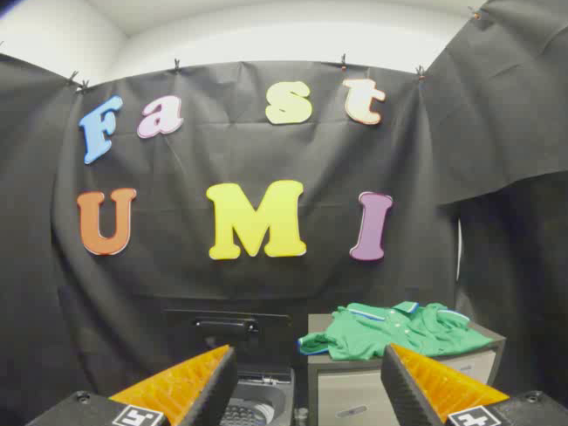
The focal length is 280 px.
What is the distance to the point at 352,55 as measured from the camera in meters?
1.150

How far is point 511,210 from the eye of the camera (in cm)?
67.2

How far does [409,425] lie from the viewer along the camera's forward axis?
0.072 m

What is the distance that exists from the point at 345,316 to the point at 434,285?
63.5 cm

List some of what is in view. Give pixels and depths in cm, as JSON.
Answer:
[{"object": "green clothes", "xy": [399, 330], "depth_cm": 49.7}]

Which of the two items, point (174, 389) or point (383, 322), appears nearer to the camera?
point (174, 389)

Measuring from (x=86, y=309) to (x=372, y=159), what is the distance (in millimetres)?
1485

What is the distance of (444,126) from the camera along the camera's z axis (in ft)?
3.194

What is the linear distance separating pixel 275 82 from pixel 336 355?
1172 mm

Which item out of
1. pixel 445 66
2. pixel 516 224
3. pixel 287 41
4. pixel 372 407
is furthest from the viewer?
pixel 287 41

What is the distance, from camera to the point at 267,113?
109.2cm

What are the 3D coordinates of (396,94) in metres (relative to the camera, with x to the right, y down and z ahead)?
(0.509, -0.662, 1.149)

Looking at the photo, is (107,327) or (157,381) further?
(107,327)

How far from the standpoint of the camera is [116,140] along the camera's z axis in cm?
103.7

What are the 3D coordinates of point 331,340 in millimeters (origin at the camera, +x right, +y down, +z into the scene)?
(79, 255, 440)

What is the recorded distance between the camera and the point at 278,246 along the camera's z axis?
103.4 cm

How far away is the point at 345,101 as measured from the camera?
1127 mm

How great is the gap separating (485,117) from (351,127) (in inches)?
21.93
